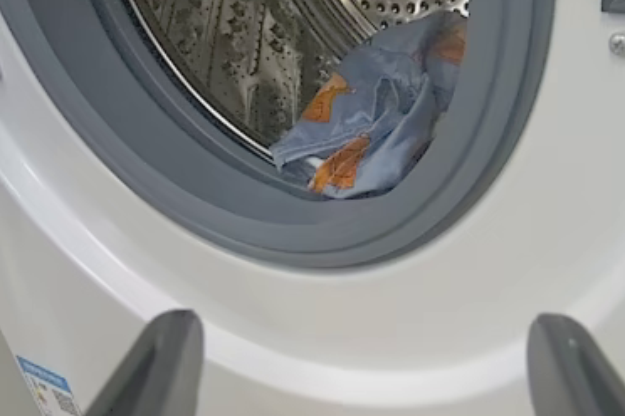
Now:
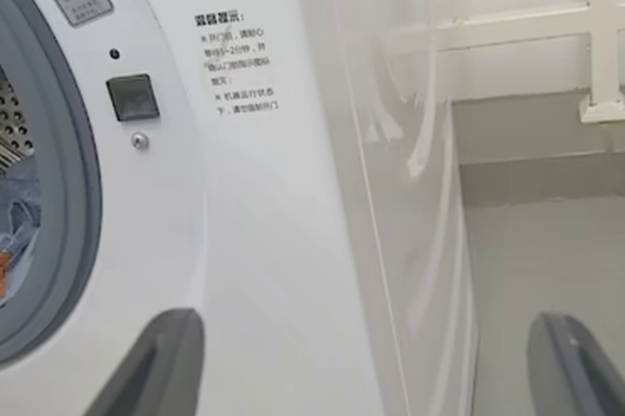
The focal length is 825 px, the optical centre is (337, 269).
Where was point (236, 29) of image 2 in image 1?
out of view
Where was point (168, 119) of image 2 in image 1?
out of view
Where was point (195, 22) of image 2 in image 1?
out of view
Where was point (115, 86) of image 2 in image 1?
out of view
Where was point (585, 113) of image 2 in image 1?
out of view
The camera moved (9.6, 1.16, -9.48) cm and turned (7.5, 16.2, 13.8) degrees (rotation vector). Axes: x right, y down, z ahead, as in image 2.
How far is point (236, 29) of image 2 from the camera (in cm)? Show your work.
In image 1: out of view, so can't triangulate
Depth by eye ≈ 35.3 cm
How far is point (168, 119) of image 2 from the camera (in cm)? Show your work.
In image 1: out of view, so can't triangulate
Depth by eye ≈ 40.2 cm
